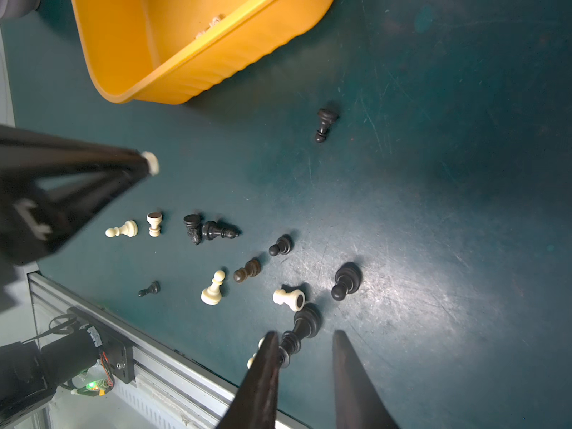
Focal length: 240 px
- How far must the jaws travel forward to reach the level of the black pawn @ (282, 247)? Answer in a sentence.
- The fingertips would draw even with the black pawn @ (282, 247) after a forward move of 4.8 in.
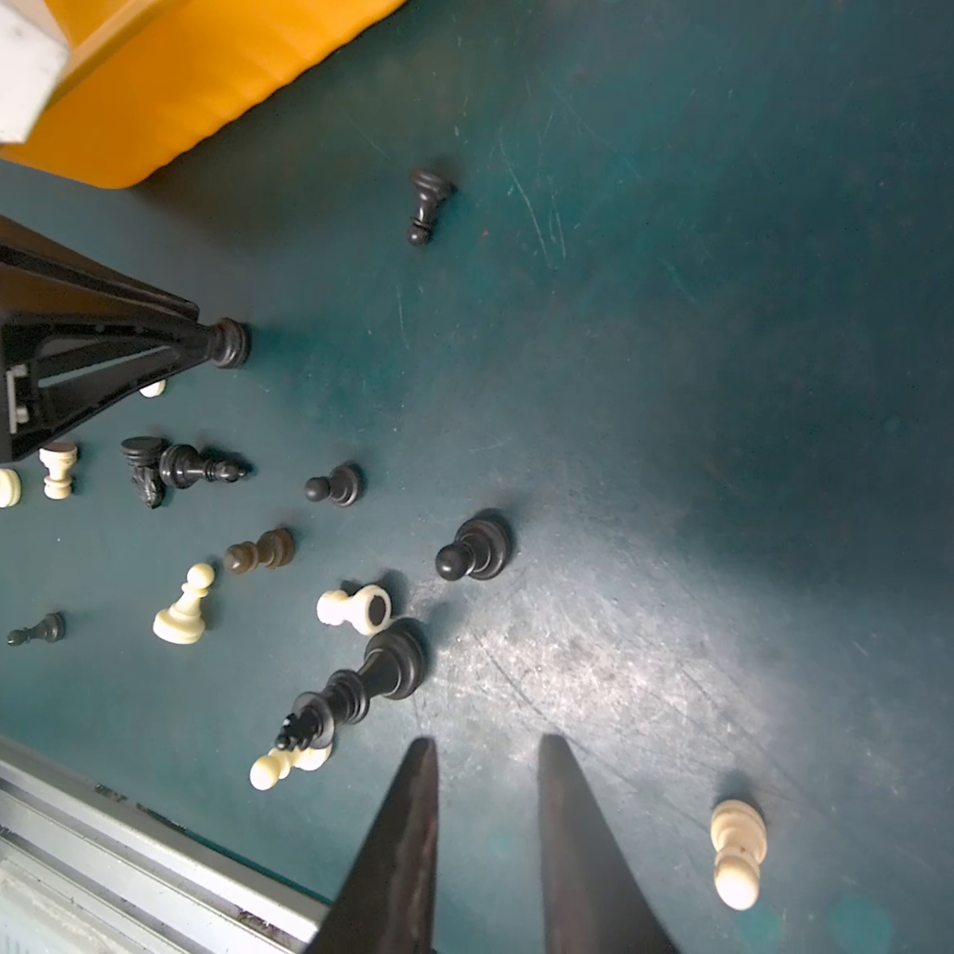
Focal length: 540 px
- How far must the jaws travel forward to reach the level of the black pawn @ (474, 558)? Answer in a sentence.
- The fingertips would draw even with the black pawn @ (474, 558) after a forward move of 3.4 in.
